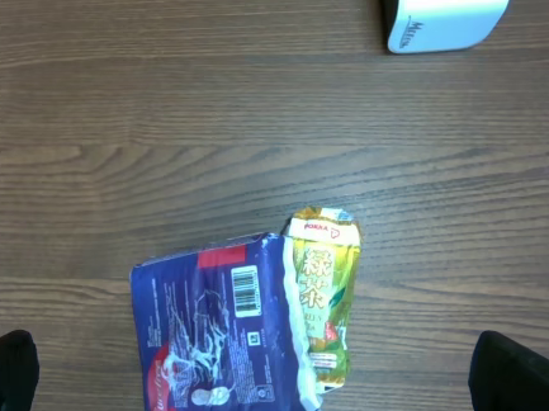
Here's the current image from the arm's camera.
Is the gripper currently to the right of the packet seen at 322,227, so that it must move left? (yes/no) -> No.
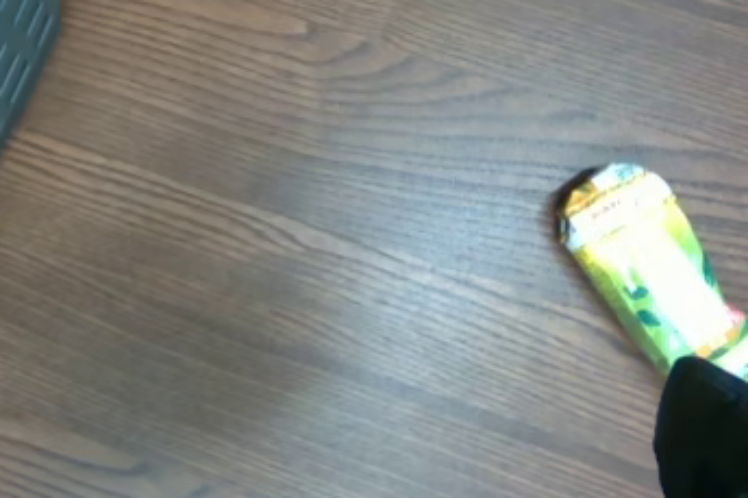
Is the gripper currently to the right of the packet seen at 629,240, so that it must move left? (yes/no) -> No.
